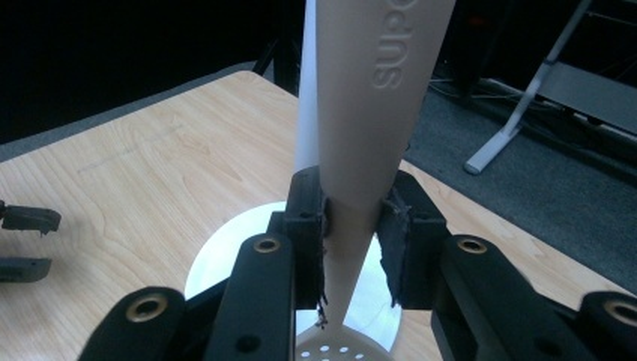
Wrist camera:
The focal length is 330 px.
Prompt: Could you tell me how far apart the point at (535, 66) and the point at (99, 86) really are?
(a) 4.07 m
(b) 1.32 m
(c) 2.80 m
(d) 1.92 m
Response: d

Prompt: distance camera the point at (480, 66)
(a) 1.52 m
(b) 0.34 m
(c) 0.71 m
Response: a

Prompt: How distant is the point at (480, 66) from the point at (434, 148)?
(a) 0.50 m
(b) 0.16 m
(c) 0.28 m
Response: a

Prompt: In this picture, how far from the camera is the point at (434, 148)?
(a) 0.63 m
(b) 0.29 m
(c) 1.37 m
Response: c

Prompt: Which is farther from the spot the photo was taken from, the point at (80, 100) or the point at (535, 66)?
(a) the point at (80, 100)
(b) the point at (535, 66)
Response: b

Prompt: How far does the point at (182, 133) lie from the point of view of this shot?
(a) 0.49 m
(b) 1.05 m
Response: a

